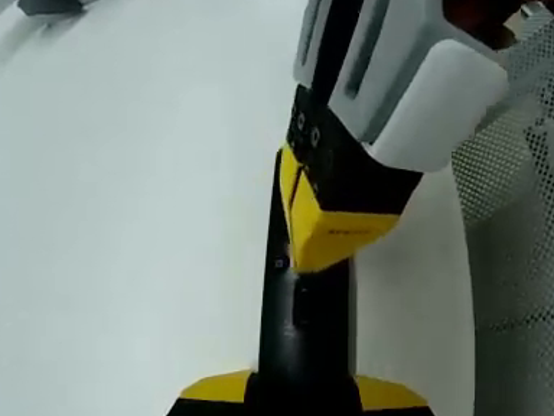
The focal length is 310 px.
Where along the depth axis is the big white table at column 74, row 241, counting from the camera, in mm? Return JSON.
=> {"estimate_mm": 153}
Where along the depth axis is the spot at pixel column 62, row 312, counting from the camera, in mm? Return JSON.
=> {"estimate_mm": 133}
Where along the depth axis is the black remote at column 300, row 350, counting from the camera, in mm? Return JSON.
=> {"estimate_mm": 112}
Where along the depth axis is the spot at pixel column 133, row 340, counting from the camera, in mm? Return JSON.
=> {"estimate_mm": 129}
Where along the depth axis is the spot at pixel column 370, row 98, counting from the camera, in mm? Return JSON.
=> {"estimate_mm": 56}
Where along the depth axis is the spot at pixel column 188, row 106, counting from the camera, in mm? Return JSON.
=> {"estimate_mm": 198}
